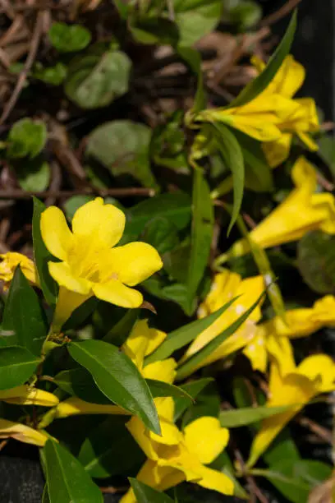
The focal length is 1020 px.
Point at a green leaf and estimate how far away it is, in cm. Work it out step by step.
Location: (200, 232)
Opposite edges: (190, 302), (200, 171)
Span in pixels = √((200 − 190)² + (302 − 171)²) = 131 px
Real span ≈ 3.8 cm
Depth = focal length × real span ÷ span in pixels = 1020 × 3.8 ÷ 131 = 29.6 cm
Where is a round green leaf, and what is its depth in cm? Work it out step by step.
Location: (98, 79)
Opposite edges: (66, 94), (130, 62)
Span in pixels = √((130 − 66)² + (94 − 62)²) = 72 px
Real span ≈ 2.3 cm
Depth = focal length × real span ÷ span in pixels = 1020 × 2.3 ÷ 72 = 32.6 cm
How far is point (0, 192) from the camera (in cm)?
30.9
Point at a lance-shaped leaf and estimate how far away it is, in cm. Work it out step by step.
Location: (117, 379)
Opposite edges: (81, 342), (159, 433)
Span in pixels = √((159 − 81)² + (433 − 342)²) = 120 px
Real span ≈ 2.8 cm
Depth = focal length × real span ÷ span in pixels = 1020 × 2.8 ÷ 120 = 23.8 cm
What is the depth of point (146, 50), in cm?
34.9
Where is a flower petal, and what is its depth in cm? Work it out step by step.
Location: (131, 262)
Opposite edges: (101, 266), (161, 260)
Span in pixels = √((161 − 101)² + (266 − 260)²) = 60 px
Real span ≈ 1.4 cm
Depth = focal length × real span ÷ span in pixels = 1020 × 1.4 ÷ 60 = 23.8 cm
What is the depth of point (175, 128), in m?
0.317
